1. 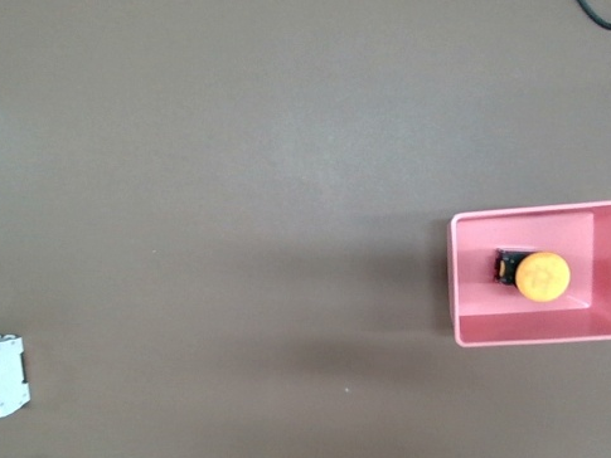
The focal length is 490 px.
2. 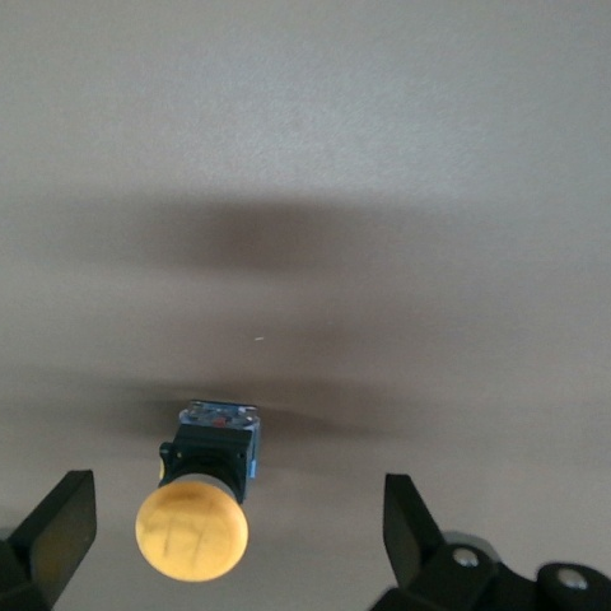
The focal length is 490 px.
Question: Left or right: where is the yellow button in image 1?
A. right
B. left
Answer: A. right

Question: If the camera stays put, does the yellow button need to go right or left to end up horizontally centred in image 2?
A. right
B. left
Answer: A. right

